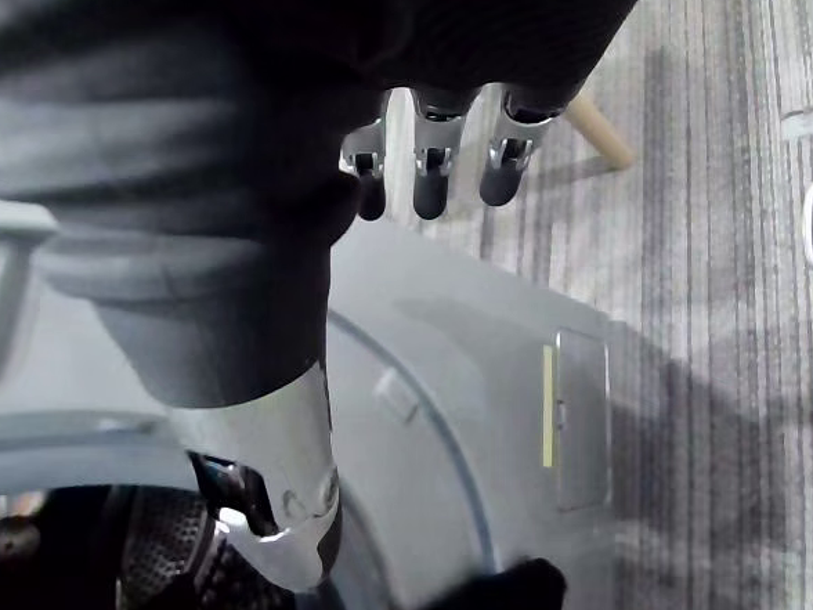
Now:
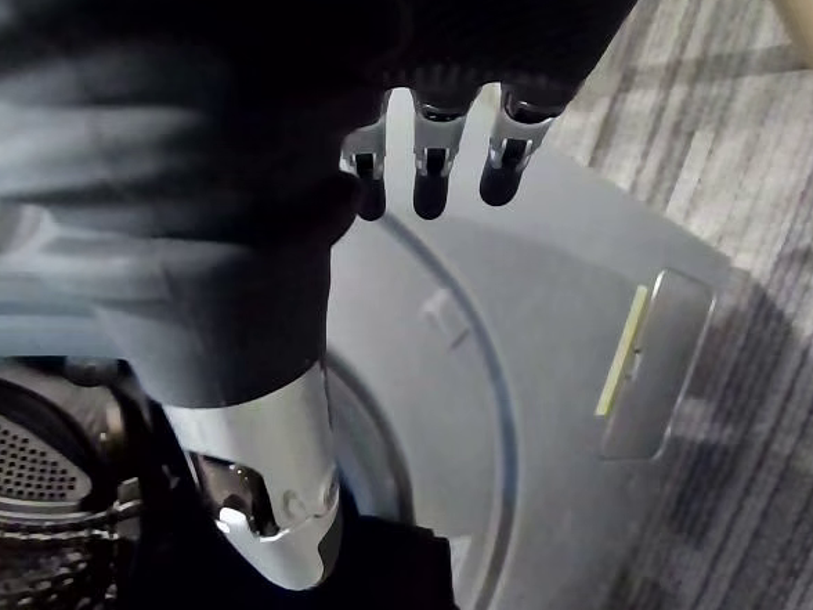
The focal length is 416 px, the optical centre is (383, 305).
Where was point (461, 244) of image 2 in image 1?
[396, 328]
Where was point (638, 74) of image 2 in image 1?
hidden
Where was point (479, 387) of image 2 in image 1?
[438, 455]
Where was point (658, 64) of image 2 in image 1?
hidden
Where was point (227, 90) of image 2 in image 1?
on the gripper
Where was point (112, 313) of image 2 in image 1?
on the gripper
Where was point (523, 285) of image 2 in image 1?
[453, 357]
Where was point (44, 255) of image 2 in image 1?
on the gripper
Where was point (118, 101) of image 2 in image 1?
on the gripper
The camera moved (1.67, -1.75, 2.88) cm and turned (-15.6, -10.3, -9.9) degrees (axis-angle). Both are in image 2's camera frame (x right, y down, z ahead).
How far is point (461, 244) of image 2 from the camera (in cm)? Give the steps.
Match in image 1: (396, 328)
Lens distortion: small
Corrected for the turn = (396, 328) rotated by (15.6, 10.3, 9.9) degrees = (479, 222)
Parallax in y = 222 - 244 = -22 px
Pixels from centre = 222 - 305 = -83 px
Depth = (focal length · move down - pixels from centre · move ahead) / parallax = (416 · (-1.75) - (-83) · 2.88) / (-22) = (-728 - (-239.04)) / (-22) = -488.96 / (-22) = 22.2 cm
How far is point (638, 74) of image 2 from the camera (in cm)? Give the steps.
Match in image 1: hidden, so can't triangulate
Depth by eye ≈ 61.6 cm
